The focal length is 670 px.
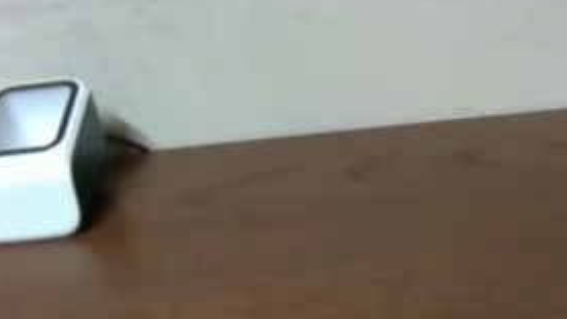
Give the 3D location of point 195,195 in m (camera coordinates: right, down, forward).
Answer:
(-0.066, 0.029, 0.523)

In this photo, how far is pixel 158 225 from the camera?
0.489 metres

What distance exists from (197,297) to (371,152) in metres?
0.208

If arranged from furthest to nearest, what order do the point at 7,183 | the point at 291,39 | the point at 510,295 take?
the point at 291,39, the point at 7,183, the point at 510,295

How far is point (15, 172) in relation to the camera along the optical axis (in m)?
0.475

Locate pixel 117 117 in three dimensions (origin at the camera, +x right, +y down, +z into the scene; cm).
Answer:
(-14.3, -3.5, 60.5)

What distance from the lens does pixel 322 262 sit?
41.2 cm

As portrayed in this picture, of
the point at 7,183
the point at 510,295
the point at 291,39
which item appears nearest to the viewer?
the point at 510,295

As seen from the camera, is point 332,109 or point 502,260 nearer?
point 502,260

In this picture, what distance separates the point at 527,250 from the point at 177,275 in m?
0.219

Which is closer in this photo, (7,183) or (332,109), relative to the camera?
(7,183)

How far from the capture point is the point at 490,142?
526 millimetres

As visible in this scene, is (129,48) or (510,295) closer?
(510,295)

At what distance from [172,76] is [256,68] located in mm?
72

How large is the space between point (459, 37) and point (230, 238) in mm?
255

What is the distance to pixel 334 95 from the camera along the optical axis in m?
0.579

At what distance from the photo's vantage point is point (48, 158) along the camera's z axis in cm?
47.6

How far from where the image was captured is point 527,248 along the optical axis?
1.274 ft

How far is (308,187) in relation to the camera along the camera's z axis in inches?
19.88

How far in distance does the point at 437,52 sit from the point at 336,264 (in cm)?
23.4

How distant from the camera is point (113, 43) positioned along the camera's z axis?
0.576 metres

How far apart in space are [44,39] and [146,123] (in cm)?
10.5

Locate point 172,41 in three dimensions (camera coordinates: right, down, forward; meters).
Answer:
(-0.089, -0.095, 0.571)
